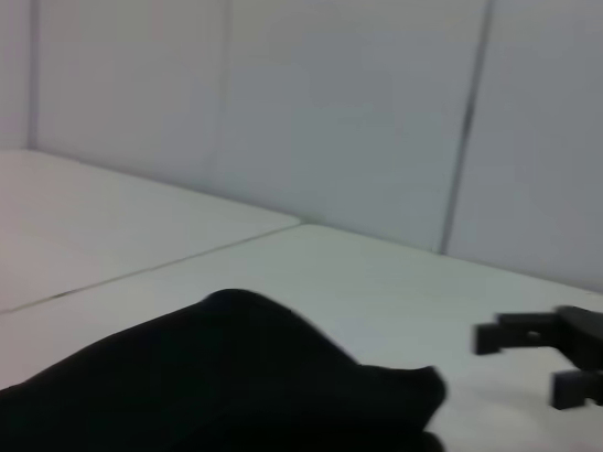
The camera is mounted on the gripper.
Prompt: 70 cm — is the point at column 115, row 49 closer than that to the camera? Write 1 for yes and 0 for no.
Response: 0

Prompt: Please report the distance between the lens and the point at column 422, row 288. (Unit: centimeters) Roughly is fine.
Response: 75 cm

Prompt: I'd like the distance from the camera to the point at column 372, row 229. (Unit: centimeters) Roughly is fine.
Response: 96 cm

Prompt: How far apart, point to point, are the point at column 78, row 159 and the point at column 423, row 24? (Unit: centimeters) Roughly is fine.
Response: 62 cm

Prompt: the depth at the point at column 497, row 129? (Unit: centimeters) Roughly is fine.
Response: 87 cm

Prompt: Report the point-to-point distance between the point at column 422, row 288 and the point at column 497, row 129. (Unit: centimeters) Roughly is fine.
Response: 25 cm

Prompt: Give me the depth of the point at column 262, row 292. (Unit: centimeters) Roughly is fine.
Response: 65 cm

